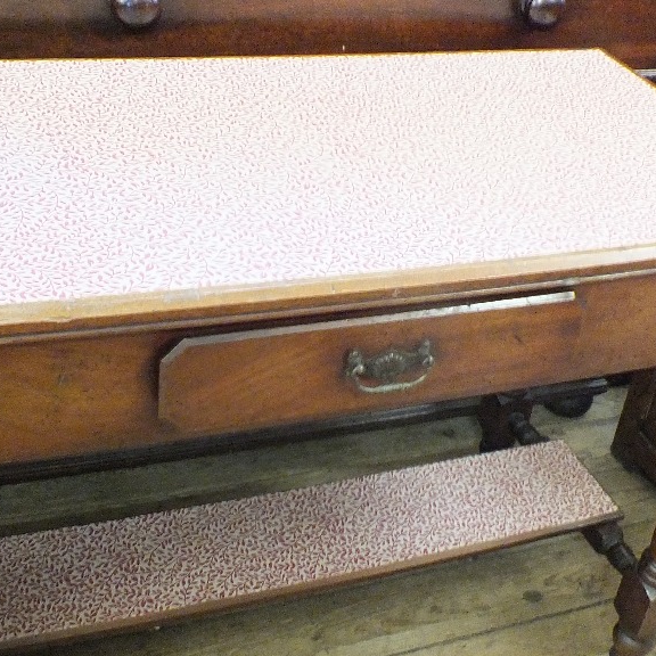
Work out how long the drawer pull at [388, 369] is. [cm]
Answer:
10
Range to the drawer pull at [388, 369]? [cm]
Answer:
170
